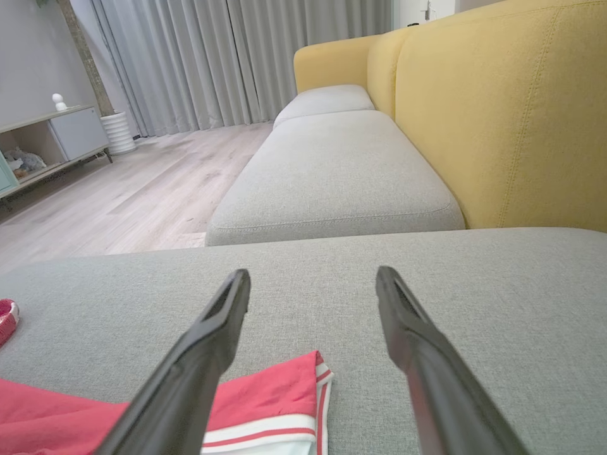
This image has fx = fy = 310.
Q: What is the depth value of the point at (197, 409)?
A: Looks like 6.5 centimetres.
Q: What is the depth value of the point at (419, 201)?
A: Looks like 63.9 centimetres.
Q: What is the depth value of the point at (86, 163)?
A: Looks like 307.0 centimetres.
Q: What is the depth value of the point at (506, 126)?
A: Looks like 52.0 centimetres.
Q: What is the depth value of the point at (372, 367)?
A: Looks like 26.6 centimetres.
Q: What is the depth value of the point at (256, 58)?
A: Looks like 345.2 centimetres.
